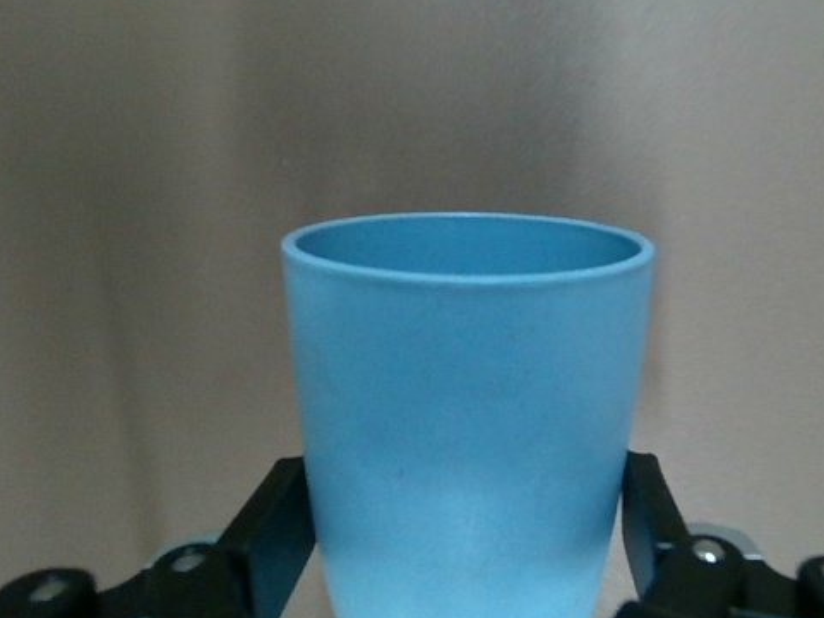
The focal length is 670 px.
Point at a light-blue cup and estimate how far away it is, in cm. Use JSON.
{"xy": [466, 343], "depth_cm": 12.1}
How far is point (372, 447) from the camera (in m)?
0.130
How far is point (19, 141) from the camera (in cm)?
23.2
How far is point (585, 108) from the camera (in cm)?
21.8
